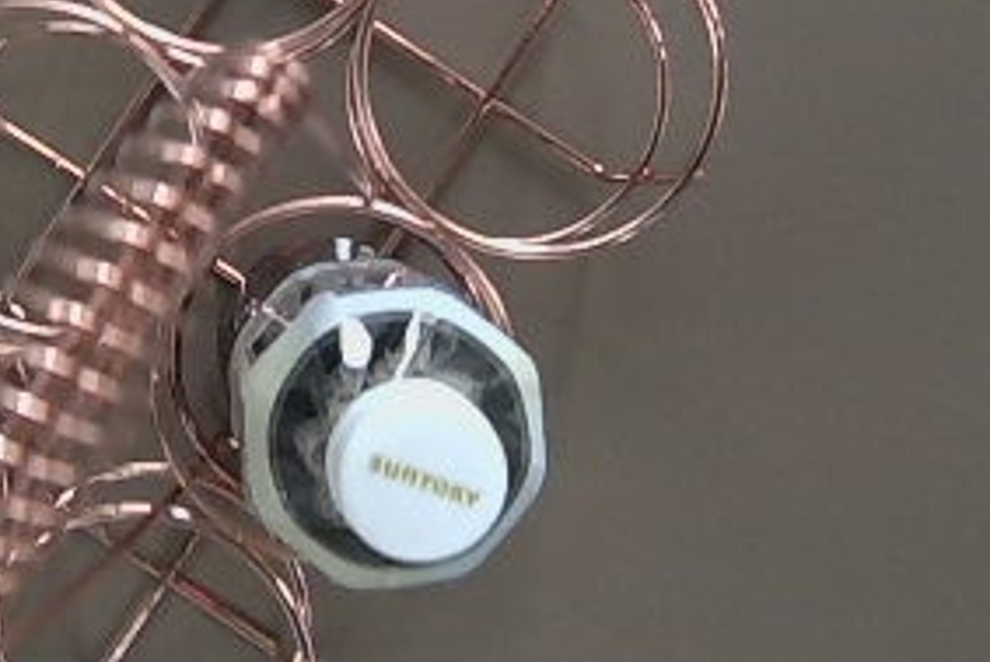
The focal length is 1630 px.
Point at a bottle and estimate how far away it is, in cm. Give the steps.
Location: (383, 404)
Edges: (239, 430), (538, 390)
Size in pixels = √((538 - 239)² + (430 - 390)²) = 302 px
Actual size ≈ 5.7 cm
Depth = focal length × actual size / size in pixels = 1630 × 5.7 / 302 = 30.8 cm
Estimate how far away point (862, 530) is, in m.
0.495
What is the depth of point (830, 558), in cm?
49.5
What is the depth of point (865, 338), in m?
0.495
